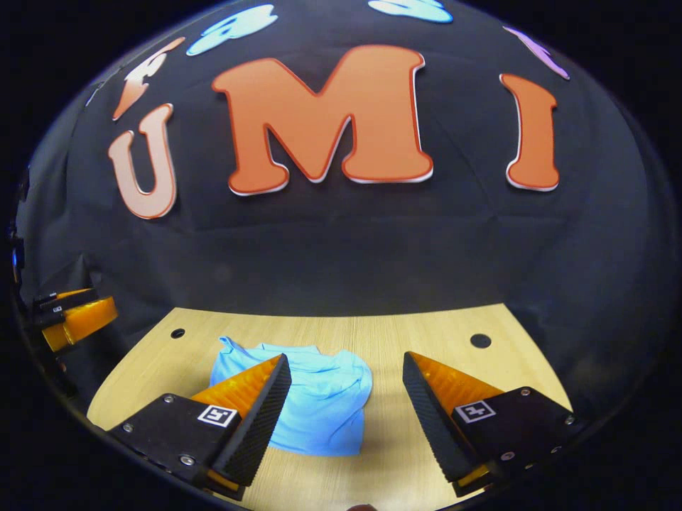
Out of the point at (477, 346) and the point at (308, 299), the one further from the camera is the point at (308, 299).
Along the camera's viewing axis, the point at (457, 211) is 14 in out.
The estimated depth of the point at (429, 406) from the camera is 3 in.
